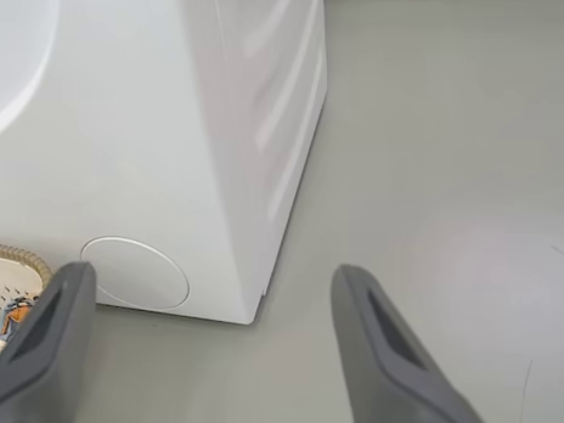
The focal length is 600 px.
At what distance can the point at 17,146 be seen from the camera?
46.2 cm

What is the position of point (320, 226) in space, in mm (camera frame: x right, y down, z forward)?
(41, 17, 685)

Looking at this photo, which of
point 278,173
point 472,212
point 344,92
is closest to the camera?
point 278,173

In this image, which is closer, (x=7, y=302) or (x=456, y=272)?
(x=7, y=302)

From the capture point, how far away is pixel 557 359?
21.57 inches

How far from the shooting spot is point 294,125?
0.67 metres

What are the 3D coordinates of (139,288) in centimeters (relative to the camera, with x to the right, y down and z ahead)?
(-13.5, 7.4, 56.8)

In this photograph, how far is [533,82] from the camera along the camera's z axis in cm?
84.4

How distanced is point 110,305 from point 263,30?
327 millimetres

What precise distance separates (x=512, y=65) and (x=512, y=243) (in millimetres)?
341

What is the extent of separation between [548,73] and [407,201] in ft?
1.02

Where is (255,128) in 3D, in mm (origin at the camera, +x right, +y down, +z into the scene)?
(-22, -71, 518)

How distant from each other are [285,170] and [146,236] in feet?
0.62

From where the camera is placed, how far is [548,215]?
66.7cm

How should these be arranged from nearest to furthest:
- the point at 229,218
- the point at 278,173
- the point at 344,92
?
the point at 229,218 < the point at 278,173 < the point at 344,92

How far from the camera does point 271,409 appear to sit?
534 millimetres

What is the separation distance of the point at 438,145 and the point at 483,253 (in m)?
0.18

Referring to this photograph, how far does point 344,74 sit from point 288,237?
1.098 feet

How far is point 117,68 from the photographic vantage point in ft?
1.27

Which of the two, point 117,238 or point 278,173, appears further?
point 278,173

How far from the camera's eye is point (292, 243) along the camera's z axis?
67.0 cm

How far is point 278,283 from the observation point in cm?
63.0
